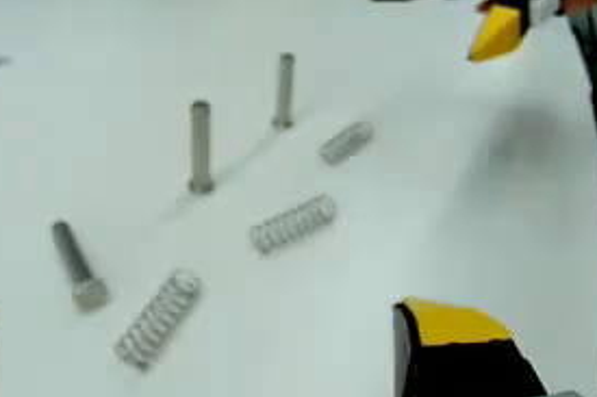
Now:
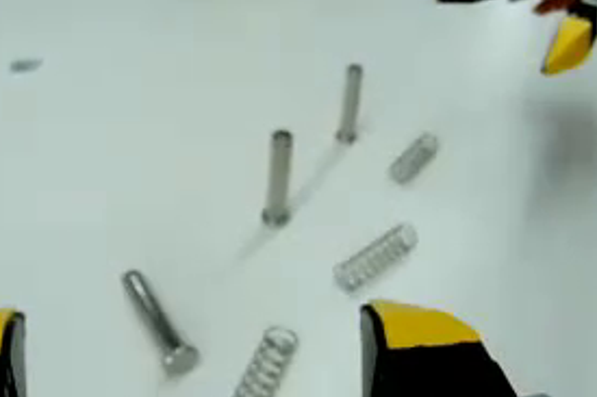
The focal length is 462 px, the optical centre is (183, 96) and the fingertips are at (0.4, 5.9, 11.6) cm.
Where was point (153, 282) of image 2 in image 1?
[77, 232]
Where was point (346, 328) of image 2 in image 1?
[257, 284]
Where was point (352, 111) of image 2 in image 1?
[287, 99]
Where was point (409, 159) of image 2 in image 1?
[340, 142]
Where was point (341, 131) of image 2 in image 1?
[277, 118]
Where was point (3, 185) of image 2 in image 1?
out of view
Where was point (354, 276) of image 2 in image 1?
[269, 238]
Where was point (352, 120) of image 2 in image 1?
[288, 108]
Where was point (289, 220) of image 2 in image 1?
[215, 189]
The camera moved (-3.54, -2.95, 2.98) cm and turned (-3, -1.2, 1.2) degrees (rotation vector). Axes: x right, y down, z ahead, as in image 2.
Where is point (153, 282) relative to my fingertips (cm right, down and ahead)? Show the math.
Same point in image 1: (77, 232)
Lens distortion: small
Corrected for the turn = (77, 232) rotated by (3, 1.2, -1.2) degrees = (91, 208)
Shift in y = 208 − 282 = -74 px
Pixels from centre = 208 − 96 = 112 px
Depth = (focal length × move down − pixels from centre × move ahead) / shift = (462 × (-2.95) − 112 × 2.98) / (-74) = (-1362.9 − 333.76) / (-74) = -1696.66 / (-74) = 22.9 cm
Right of the camera ≈ -1.6 cm
Down from the camera ≈ 9.8 cm
Offset = (right, down, depth) − fingertips = (-1.6, 9.8, 22.9) − (0.4, 5.9, 11.6) = (-2.0, 3.9, 11.3) cm
Would closing now pinch that exact spot? no
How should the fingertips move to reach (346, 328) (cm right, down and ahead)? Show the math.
Same point in image 1: (257, 284)
Lens distortion: too large to triangulate
Depth by eye ≈ 18.7 cm
Right of the camera ≈ 7.6 cm
Down from the camera ≈ 10.9 cm
Offset = (right, down, depth) − fingertips = (7.6, 10.9, 18.7) − (0.4, 5.9, 11.6) = (7.2, 5.0, 7.1) cm
Would closing now pinch that exact spot? no
